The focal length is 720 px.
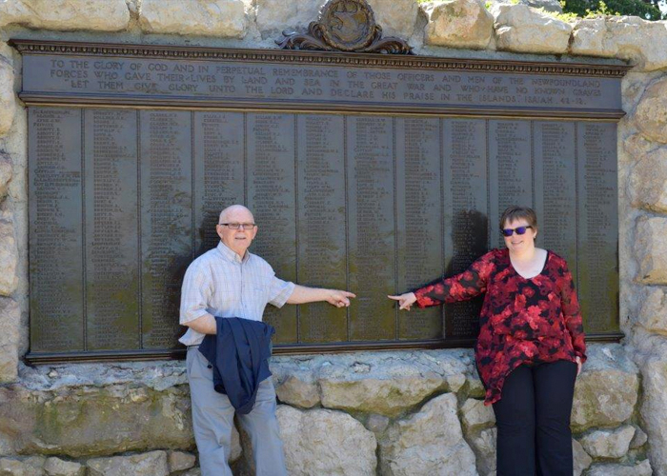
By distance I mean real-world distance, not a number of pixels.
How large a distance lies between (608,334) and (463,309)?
1185mm

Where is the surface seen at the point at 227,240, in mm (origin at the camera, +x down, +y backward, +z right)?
(15, -4590, -679)

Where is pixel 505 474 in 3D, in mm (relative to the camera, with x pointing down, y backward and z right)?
(1568, -4758, 1139)

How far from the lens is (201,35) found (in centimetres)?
508

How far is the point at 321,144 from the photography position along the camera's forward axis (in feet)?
17.1

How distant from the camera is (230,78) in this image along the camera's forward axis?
16.6 ft

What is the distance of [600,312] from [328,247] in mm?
2198

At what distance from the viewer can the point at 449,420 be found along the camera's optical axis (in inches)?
201

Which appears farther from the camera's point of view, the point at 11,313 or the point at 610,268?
the point at 610,268

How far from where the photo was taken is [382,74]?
5316 millimetres

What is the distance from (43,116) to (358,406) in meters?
2.92

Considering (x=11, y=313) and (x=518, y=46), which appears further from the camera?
(x=518, y=46)

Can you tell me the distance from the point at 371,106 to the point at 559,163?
1553 mm

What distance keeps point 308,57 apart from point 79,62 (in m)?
1.57

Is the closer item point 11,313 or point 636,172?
point 11,313

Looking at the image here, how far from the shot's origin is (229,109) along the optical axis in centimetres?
506

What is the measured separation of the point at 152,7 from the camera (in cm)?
491

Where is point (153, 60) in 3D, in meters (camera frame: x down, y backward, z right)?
(-1.23, -4.96, -1.24)

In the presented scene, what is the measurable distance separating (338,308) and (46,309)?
1985mm

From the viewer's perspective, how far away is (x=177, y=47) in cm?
496

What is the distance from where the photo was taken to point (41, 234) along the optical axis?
477 centimetres
